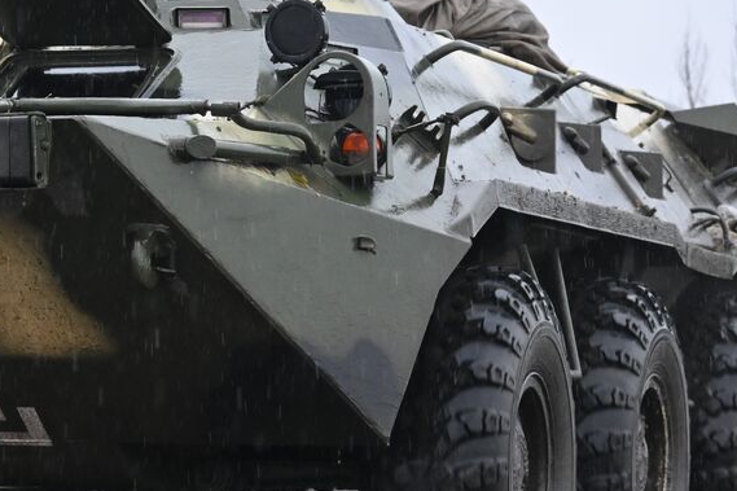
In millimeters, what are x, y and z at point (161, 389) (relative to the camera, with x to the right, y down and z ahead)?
(-530, 368, 5869)

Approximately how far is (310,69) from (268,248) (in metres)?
0.58

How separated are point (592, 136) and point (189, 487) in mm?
2204

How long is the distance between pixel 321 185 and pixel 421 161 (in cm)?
55

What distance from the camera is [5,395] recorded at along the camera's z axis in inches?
235

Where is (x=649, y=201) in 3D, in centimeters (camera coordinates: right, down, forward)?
(99, -15, 819)

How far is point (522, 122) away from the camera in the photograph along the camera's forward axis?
7.12m

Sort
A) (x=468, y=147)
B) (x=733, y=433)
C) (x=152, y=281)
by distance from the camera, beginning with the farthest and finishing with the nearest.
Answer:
(x=733, y=433), (x=468, y=147), (x=152, y=281)

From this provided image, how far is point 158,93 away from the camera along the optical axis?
606 centimetres

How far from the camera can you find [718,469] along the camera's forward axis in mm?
8504

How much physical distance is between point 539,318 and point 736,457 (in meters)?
2.27

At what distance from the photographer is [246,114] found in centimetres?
578

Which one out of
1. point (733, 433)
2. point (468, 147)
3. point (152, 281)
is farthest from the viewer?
point (733, 433)

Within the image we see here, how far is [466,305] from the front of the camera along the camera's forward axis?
6.29m

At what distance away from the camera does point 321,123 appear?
5883 mm

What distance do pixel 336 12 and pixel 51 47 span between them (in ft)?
3.03

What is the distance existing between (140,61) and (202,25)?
29cm

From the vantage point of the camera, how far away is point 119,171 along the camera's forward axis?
17.7 ft

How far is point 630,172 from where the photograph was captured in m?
8.22

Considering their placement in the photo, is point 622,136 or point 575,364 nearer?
point 575,364

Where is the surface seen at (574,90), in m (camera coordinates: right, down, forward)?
(0.73, -0.55, 8.34)

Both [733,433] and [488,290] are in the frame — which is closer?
[488,290]

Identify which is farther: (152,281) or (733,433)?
(733,433)
